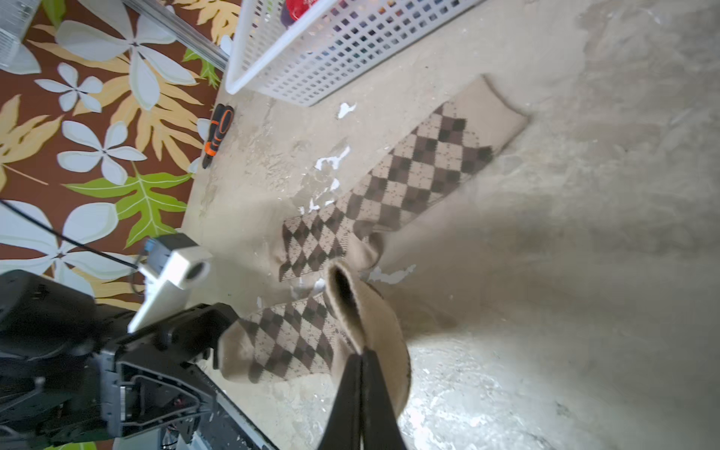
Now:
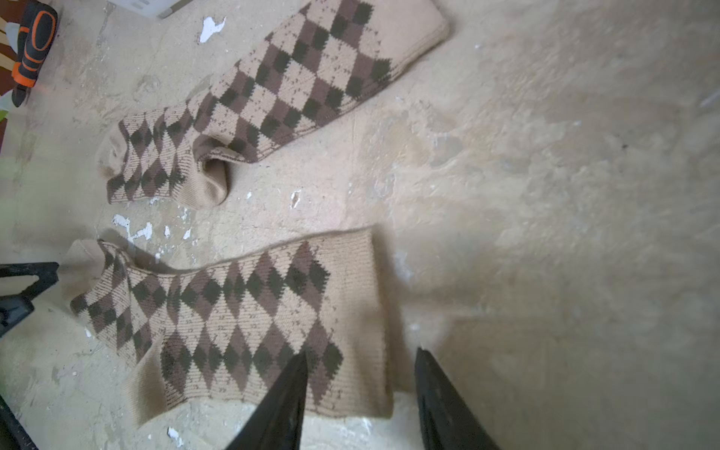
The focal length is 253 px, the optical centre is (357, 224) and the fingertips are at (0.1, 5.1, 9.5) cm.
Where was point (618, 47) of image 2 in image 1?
[617, 97]
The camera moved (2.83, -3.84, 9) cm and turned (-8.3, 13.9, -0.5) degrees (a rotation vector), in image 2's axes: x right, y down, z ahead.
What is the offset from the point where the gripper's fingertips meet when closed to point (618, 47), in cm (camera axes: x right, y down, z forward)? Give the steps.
Same point in image 1: (617, 97)
Lens distortion: small
Corrected for the turn = (617, 97) rotated by (8.3, -13.9, 0.5) degrees = (529, 79)
Shift in x = 529 - 618 = -89 px
Pixels from centre = 529 - 357 = 172 px
Depth = (focal length * move right - pixels from centre * move ahead) / shift = (253 * 2.83 - 172 * 9) / (-89) = (715.99 - 1548) / (-89) = -832.01 / (-89) = 9.3 cm
Right of the camera ≈ 9.6 cm
Down from the camera ≈ -6.1 cm
Offset = (right, down, depth) - fingertips = (9.6, -6.1, 9.3) - (0.1, 5.1, 9.5) = (9.5, -11.2, -0.2) cm
Would closing now pinch that exact spot? no
